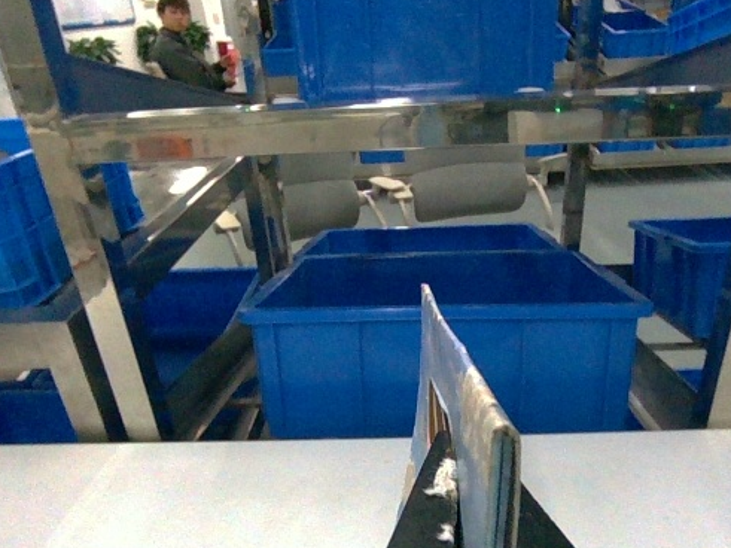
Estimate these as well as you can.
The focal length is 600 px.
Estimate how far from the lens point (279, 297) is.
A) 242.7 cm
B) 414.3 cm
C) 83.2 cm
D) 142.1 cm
C)
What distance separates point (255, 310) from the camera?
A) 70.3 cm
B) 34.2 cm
A)
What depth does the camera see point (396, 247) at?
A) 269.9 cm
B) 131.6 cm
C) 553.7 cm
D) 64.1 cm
B)
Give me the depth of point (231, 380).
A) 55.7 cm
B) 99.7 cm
B)
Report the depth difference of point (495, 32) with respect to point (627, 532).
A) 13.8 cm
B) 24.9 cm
B)
